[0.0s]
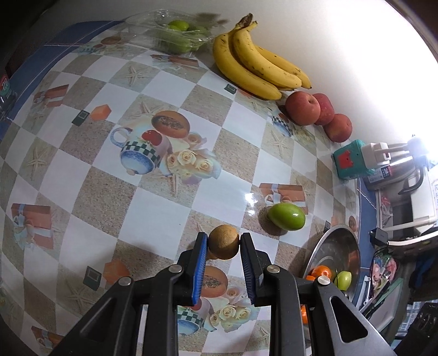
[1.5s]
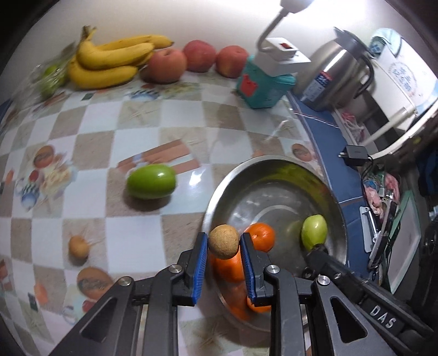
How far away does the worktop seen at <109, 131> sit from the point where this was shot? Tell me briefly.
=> About 18.6 centimetres.
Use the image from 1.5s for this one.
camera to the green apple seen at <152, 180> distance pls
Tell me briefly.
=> Estimated at 15.4 centimetres.
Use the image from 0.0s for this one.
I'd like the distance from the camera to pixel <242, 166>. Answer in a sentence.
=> That's 22.7 centimetres.
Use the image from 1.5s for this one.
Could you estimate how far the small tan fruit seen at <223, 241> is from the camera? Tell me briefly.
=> Close to 11.5 centimetres.
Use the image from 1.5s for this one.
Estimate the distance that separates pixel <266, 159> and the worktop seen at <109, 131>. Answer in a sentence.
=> It's about 21.9 centimetres.
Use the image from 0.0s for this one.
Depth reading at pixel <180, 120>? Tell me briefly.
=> Depth: 20.5 centimetres.
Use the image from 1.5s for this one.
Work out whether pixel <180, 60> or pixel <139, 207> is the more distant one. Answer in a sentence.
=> Pixel <180, 60> is deeper.
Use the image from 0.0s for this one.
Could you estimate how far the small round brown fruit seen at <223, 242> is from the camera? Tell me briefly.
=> Roughly 11.6 centimetres.
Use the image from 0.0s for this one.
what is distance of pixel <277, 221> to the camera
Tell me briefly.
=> About 20.9 centimetres.
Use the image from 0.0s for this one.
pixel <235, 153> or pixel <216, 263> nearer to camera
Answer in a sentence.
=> That would be pixel <216, 263>.
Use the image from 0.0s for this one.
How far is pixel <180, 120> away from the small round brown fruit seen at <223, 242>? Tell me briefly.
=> About 16.8 centimetres apart.
